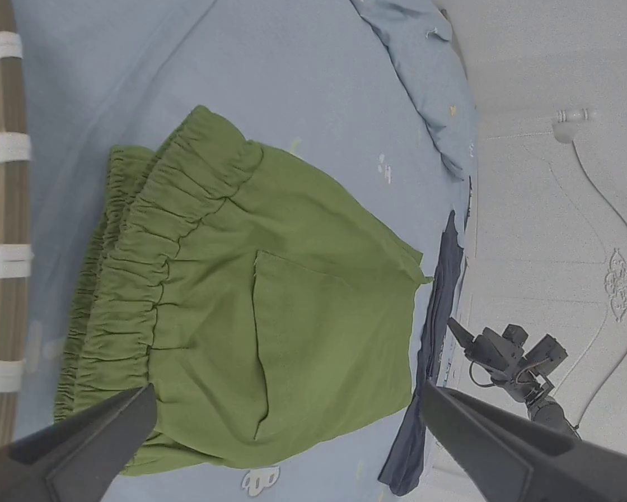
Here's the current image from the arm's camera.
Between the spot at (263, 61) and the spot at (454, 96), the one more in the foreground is the spot at (263, 61).
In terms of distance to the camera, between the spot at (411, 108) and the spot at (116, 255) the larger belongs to the spot at (411, 108).
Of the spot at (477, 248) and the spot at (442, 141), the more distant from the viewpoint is the spot at (477, 248).
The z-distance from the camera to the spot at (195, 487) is 0.170 m.
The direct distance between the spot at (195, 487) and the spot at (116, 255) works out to 0.187 m.
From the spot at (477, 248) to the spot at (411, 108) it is 0.681 m.
